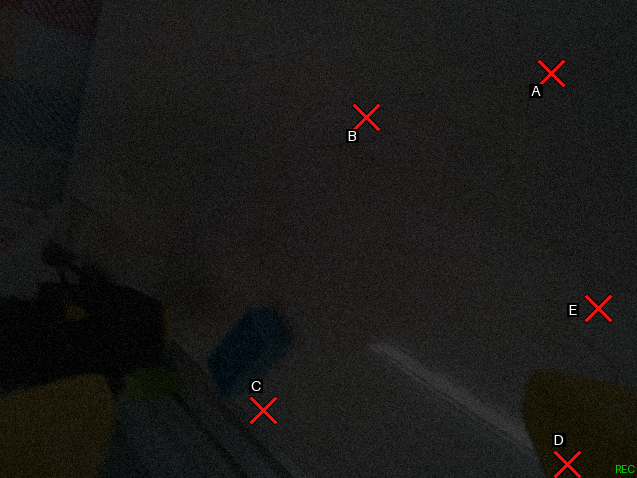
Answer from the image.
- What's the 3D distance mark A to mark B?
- Roughly 3.9in
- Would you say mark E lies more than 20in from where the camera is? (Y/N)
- N
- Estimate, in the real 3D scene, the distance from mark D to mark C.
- Roughly 9.5in
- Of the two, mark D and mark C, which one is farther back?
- Mark C
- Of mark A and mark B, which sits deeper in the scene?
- Mark B
